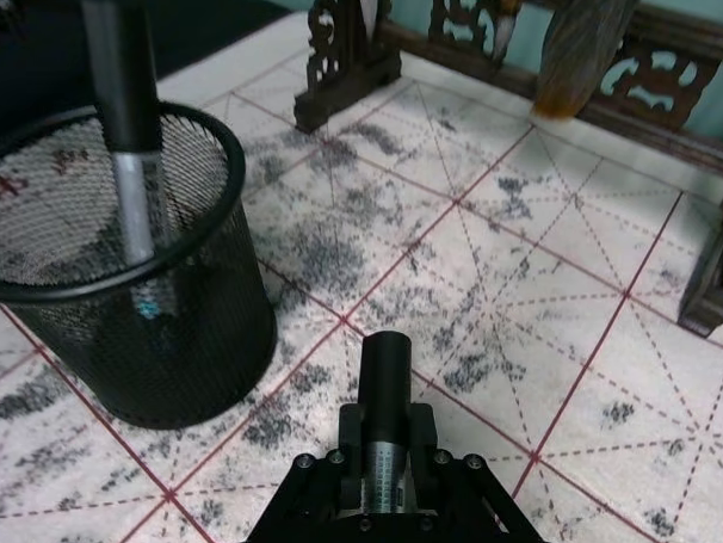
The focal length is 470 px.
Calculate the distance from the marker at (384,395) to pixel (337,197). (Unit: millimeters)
145 millimeters
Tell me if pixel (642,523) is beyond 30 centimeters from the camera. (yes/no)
No
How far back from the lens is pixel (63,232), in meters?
0.199 meters
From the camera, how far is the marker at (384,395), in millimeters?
155 millimeters
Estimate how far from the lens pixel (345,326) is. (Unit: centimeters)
21.7 centimeters
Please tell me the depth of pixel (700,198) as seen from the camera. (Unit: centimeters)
27.1 centimeters
